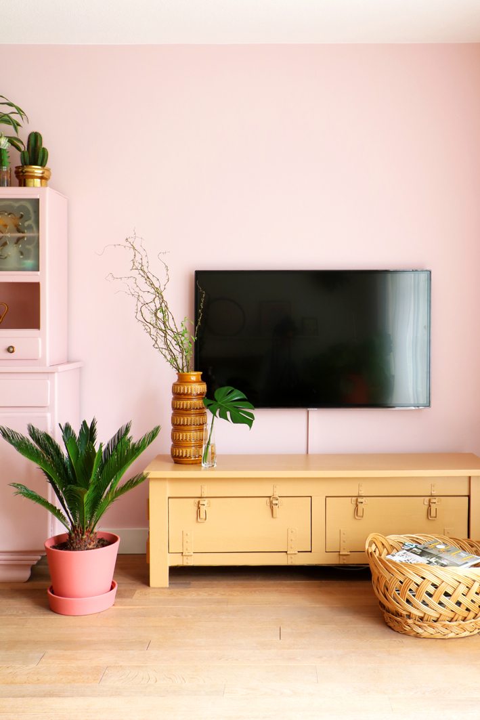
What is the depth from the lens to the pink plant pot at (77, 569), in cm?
271.1
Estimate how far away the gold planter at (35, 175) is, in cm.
314.6
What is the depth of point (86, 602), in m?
2.693
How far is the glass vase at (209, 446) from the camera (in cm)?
308.2
